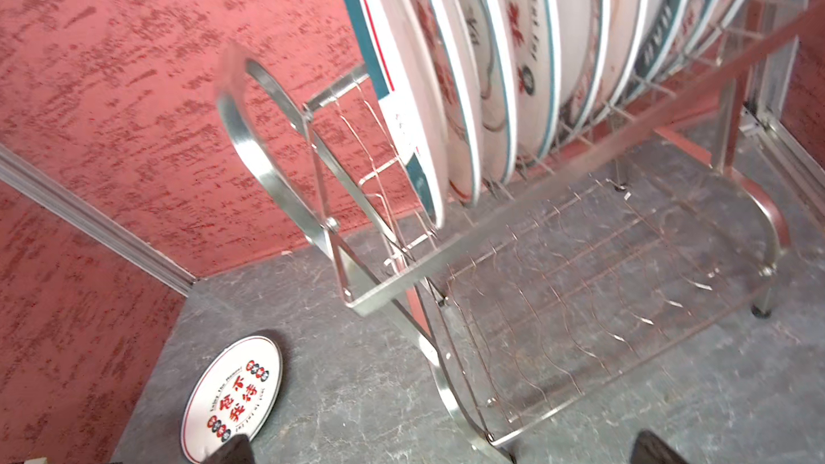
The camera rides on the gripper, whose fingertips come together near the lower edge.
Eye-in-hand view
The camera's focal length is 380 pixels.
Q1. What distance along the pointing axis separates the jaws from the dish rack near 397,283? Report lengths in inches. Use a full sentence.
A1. Along where the gripper points, the separation between its tips and the dish rack near 397,283 is 4.0 inches.

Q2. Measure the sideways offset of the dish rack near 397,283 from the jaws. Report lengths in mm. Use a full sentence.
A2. The lateral move that lines the hand up with the dish rack near 397,283 is 20 millimeters left.

